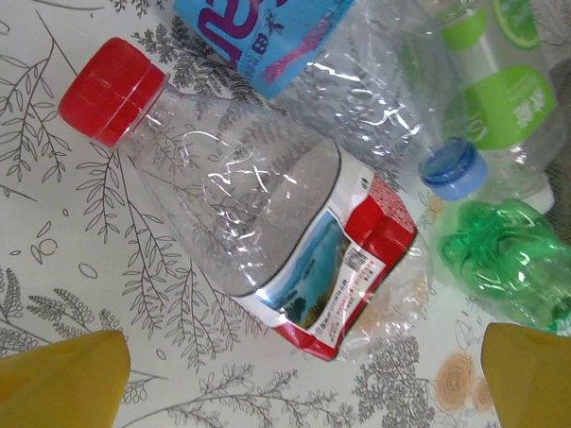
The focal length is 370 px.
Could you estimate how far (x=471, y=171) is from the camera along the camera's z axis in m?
0.183

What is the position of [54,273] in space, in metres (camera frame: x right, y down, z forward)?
(-0.087, 0.022, 0.140)

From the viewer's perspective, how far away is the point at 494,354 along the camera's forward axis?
3.41 inches

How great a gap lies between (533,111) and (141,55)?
0.633 feet

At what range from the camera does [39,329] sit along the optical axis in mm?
139

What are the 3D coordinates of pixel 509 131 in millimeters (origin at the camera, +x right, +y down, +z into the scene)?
(119, -44, 190)

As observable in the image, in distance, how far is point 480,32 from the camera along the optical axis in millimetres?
169

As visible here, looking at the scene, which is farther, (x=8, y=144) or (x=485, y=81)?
(x=485, y=81)

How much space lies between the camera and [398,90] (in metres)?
0.167

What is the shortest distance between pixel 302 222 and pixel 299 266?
1.7 cm

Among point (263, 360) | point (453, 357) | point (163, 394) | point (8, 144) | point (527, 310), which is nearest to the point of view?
point (8, 144)

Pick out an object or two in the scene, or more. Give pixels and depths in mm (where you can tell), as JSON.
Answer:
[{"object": "green-labelled clear bottle", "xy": [500, 87]}, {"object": "red-capped bottle", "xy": [264, 238], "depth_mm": 147}, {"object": "blue-labelled bottle", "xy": [274, 21], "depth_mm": 126}]

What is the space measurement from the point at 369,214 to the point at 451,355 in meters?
0.157

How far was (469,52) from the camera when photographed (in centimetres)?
17.3

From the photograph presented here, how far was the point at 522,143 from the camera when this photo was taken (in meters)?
0.195

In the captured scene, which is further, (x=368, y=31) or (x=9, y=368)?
(x=368, y=31)

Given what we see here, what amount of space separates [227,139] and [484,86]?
0.130m

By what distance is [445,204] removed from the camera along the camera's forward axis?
0.791ft
